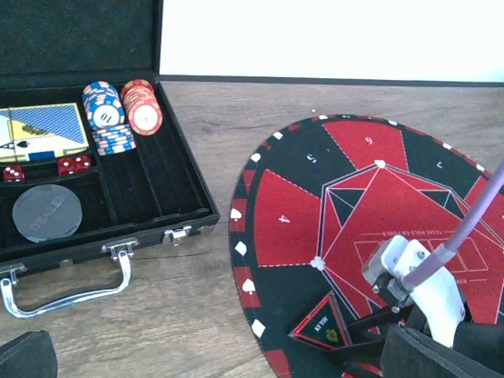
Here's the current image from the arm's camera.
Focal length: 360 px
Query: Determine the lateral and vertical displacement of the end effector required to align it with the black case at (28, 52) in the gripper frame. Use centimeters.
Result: 19.6 to the left / 7.7 up
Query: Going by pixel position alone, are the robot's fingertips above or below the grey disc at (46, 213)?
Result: below
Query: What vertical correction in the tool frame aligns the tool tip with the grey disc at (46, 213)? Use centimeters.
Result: 6.1 down
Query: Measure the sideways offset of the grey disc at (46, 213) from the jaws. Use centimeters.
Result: 16.0 to the left
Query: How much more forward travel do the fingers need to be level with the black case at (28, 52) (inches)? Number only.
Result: 13.1
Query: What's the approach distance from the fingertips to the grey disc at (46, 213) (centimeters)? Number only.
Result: 23.2
